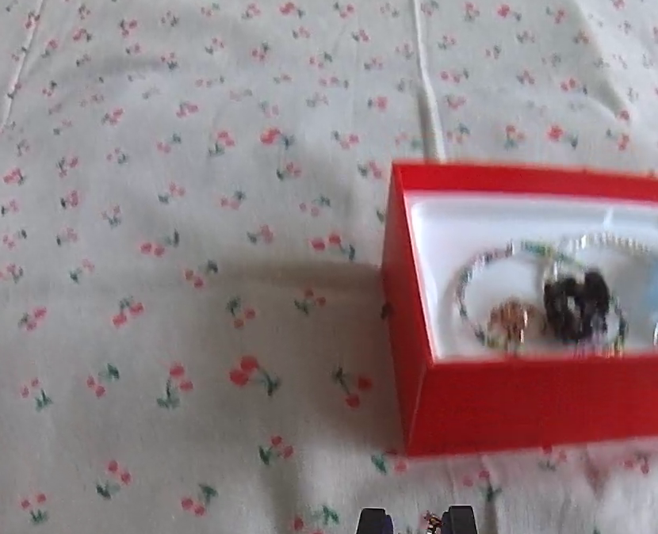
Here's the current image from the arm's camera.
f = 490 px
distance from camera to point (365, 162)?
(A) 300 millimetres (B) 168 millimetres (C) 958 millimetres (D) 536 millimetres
(A) 300 millimetres
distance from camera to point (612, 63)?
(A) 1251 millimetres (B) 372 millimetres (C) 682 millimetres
(B) 372 millimetres
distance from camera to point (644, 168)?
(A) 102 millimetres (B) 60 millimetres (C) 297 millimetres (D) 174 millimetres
(C) 297 millimetres
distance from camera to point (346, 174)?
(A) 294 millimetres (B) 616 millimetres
(A) 294 millimetres
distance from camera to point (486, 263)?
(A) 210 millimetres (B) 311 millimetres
(A) 210 millimetres
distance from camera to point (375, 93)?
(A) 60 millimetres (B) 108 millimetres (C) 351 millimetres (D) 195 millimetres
(C) 351 millimetres
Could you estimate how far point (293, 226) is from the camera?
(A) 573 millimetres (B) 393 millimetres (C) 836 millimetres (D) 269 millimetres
(D) 269 millimetres
